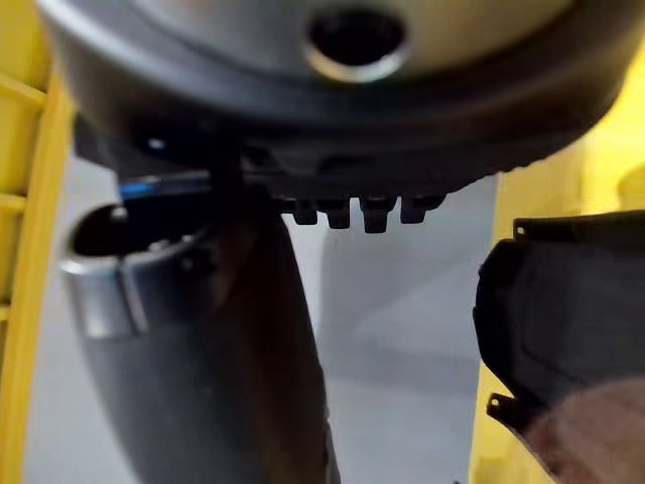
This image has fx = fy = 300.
Q1. For the log: distance between pixel column 611, row 425 and the dark shell seen at column 564, row 314?
A. 38 millimetres
B. 79 millimetres
A1. A

Q2. Along the viewing direction, how far away is pixel column 557, row 392?
A. 233 millimetres
B. 56 millimetres
C. 28 millimetres
D. 115 millimetres
A2. D

Q3. how far is pixel column 557, row 392 from pixel column 577, row 465 in real life
A3. 23 millimetres

Q4. Is the dark shell seen at column 564, row 314 nearer than 46 millimetres to the camera or not?
A. No
B. Yes
A4. A

Q5. At what distance from the camera does pixel column 585, row 207 appear?
A. 347 millimetres
B. 177 millimetres
A5. B

Q6. need distance pixel column 290, row 392 to pixel column 500, row 110
A. 64 millimetres
B. 124 millimetres
C. 243 millimetres
D. 33 millimetres
A6. A

